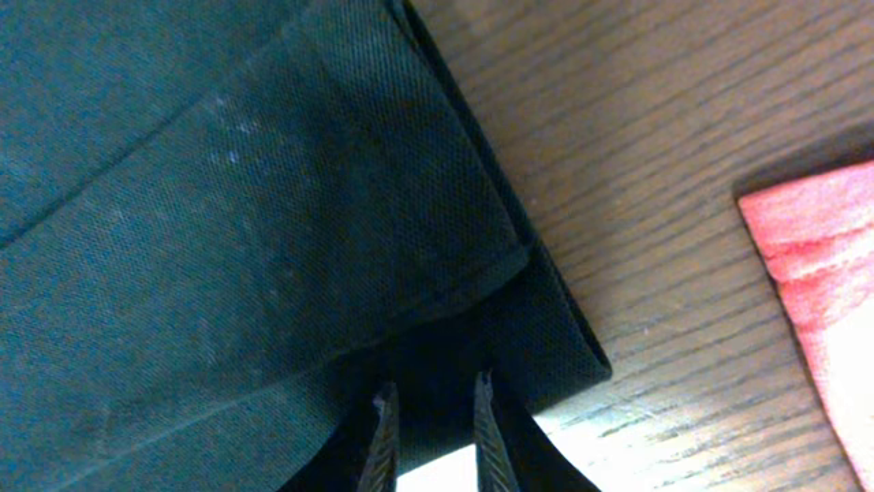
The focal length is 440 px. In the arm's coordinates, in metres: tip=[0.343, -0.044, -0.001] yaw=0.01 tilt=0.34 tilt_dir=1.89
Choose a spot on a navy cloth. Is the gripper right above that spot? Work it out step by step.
Navy cloth: at (275, 252)
Spot straight below the gripper: (436, 389)
Gap right in the image ~ -0.039 m
Gap up in the image ~ 0.031 m
Image right, in the arm's axes = (cos(yaw), sin(yaw)) = (cos(0.01), sin(0.01)) = (1.000, 0.010)
Image up, in the arm's axes = (-sin(yaw), cos(yaw)) = (-0.010, 1.000)
Move = gap right * image right + gap up * image up = -0.039 * (1.000, 0.010) + 0.031 * (-0.010, 1.000) = (-0.039, 0.031) m
Goal = tip + move = (0.343, -0.044) + (-0.039, 0.031) = (0.304, -0.013) m
Distance to move = sqrt((-0.039)**2 + 0.031**2) = 0.050 m
Lined up (within 0.02 m)? 0.050 >= 0.02, so no
